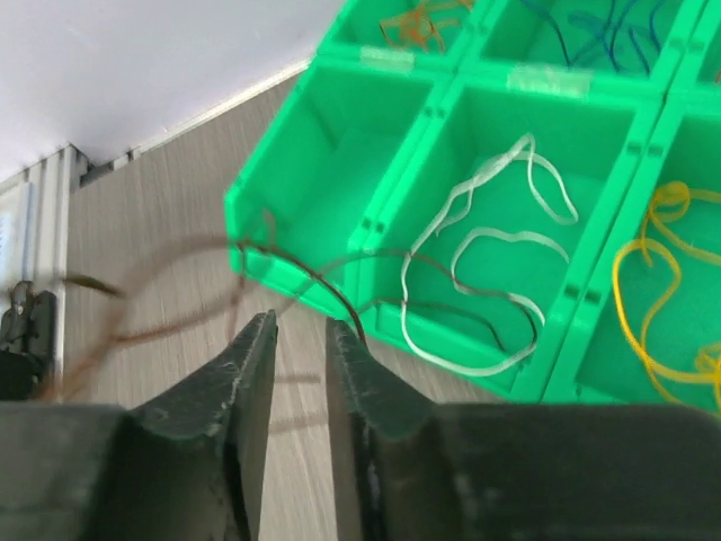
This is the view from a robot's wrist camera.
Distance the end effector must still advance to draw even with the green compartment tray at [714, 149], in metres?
0.138 m.
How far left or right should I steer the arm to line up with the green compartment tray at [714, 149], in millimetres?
225 mm to the right.
